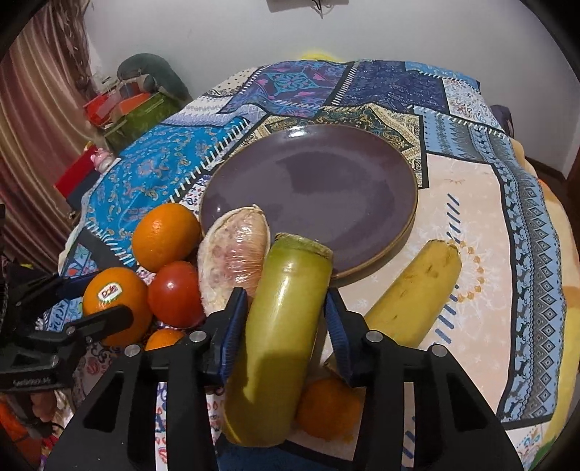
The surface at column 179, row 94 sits 116.6 cm from the camera.
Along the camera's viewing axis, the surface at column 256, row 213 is 13.8 cm out.
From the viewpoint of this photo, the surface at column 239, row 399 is 7.9 cm away.
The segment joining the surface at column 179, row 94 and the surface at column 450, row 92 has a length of 153.0 cm.
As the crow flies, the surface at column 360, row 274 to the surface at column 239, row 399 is 10.7 cm.
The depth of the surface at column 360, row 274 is 14.4 cm.
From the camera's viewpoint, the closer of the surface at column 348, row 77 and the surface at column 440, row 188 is the surface at column 440, row 188.
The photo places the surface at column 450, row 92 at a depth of 26.2 cm.
